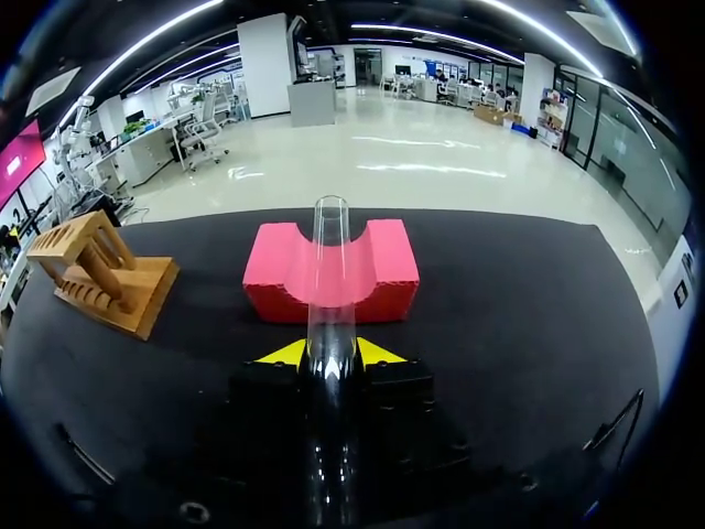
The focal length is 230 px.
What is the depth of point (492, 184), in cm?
188.1
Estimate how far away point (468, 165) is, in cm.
212.6
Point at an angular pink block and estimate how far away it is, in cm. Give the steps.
Position in the image: (380, 270)
Opposite edges: (244, 275), (416, 269)
Span in pixels = √((416 - 244)² + (275 - 269)²) = 172 px
Physical span ≈ 7.9 cm
Distance from the camera = focal length × physical span / span in pixels = 230 × 7.9 / 172 = 10.6 cm
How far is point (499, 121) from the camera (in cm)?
368.6
